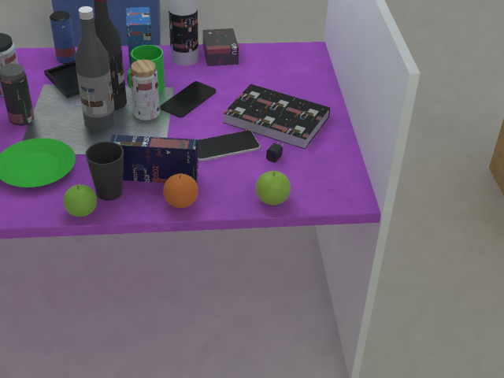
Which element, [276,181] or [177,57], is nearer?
[276,181]

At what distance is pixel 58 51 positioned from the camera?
2008 mm

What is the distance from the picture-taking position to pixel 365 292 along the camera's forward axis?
1786 millimetres

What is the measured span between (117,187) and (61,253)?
0.82m

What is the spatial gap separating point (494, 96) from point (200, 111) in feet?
5.41

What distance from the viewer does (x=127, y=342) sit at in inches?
81.72

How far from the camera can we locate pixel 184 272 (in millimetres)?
2283

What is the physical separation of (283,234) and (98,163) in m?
0.94

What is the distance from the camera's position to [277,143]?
1.75 metres

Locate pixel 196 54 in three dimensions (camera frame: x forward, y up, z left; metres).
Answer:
(2.045, 0.366, 0.152)

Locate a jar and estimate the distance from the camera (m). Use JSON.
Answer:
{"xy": [16, 94], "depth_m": 1.749}

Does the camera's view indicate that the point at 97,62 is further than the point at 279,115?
No

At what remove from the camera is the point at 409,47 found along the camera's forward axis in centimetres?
335.3

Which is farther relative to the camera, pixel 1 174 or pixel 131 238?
pixel 131 238

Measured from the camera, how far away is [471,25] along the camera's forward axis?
3.53 m

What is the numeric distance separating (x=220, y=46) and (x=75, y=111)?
43.1 cm

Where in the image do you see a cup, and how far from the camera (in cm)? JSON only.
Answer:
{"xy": [108, 172], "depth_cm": 155.6}

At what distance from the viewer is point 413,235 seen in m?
2.43

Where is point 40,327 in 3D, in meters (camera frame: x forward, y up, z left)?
(2.107, -0.391, 0.595)
